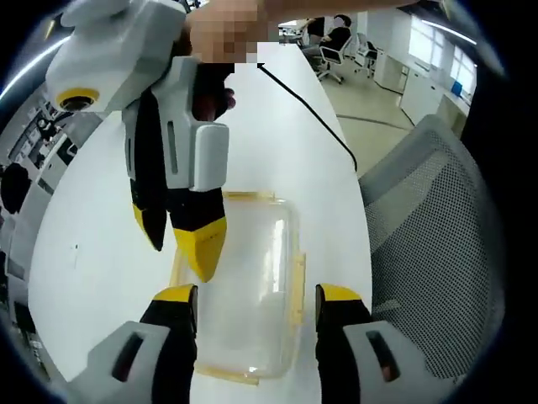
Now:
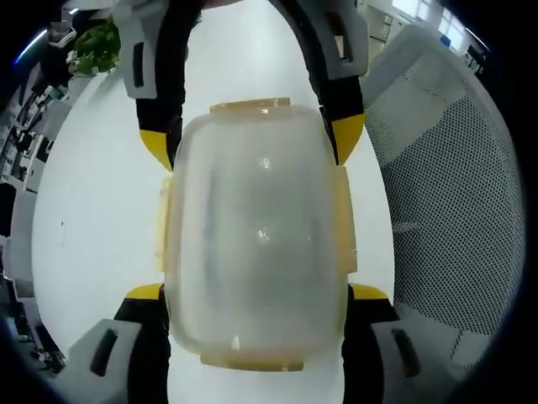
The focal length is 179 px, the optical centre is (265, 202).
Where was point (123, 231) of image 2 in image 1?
[143, 283]
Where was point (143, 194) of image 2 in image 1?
[165, 259]
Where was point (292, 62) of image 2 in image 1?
[312, 147]
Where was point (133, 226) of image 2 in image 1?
[153, 283]
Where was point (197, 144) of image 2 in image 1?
hidden
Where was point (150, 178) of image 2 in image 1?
[173, 248]
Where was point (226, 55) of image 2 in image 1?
[251, 127]
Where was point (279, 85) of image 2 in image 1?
[296, 177]
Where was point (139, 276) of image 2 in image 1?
hidden
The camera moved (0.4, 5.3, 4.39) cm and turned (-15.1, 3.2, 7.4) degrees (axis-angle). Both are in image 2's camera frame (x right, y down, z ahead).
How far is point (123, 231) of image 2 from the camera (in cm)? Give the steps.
Match in image 1: (143, 283)
Lens distortion: too large to triangulate
Depth ≈ 17.7 cm
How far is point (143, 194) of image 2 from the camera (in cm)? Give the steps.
Match in image 1: (165, 259)
Lens distortion: too large to triangulate
Depth ≈ 18.9 cm
